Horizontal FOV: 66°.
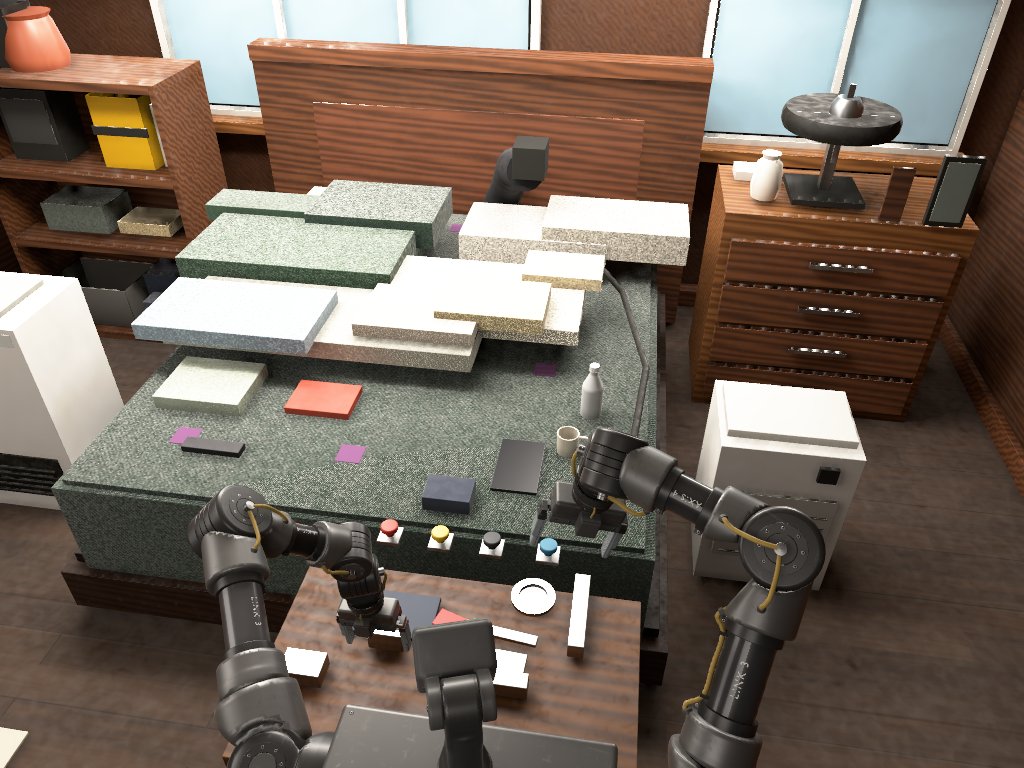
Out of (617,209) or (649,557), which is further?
(617,209)

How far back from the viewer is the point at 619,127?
3.569 metres

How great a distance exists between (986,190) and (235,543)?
13.018 ft

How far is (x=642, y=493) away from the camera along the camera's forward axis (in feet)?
3.298

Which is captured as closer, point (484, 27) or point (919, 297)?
point (919, 297)

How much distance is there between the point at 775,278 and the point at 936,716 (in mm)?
1671

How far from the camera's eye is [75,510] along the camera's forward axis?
2.404 meters

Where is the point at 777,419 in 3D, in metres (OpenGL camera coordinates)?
(0.858, -0.115, -2.535)

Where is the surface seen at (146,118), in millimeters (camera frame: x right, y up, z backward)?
(-1602, 1164, -3440)

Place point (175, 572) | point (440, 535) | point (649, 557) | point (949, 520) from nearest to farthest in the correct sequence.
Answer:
point (440, 535), point (649, 557), point (175, 572), point (949, 520)

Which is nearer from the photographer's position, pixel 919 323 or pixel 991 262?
pixel 919 323

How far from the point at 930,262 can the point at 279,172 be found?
3.009 metres

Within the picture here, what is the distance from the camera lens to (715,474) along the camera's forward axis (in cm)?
254.7

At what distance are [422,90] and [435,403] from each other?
5.599 feet

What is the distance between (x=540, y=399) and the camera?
8.838 ft

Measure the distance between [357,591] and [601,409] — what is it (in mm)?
1350

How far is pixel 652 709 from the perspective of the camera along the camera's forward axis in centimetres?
242.1

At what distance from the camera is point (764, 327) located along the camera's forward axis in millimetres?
3374

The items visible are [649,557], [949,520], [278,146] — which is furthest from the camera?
[278,146]

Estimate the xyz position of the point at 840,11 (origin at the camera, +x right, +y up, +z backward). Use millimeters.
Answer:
(1437, 1629, -3431)

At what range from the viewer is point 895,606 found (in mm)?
2738

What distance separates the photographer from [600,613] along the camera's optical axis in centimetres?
180.2

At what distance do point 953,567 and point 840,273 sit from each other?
3.899 feet
